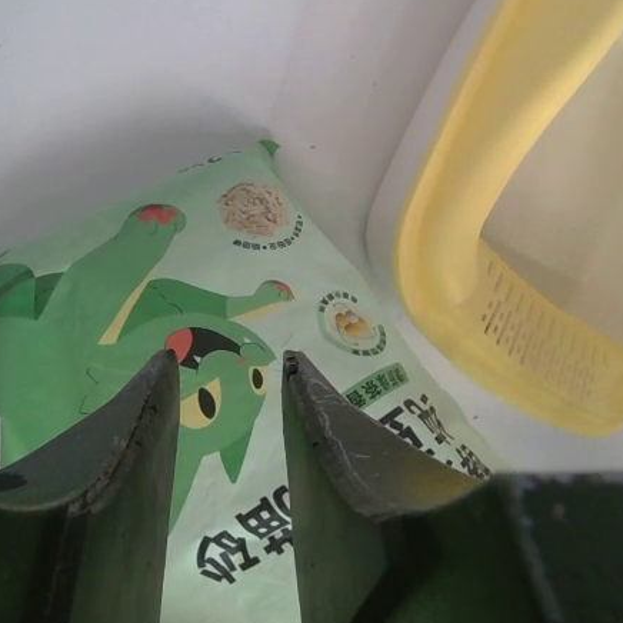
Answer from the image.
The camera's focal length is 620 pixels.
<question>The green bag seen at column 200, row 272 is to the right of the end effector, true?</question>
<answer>Nope</answer>
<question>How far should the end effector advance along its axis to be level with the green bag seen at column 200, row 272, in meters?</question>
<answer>0.105 meters</answer>
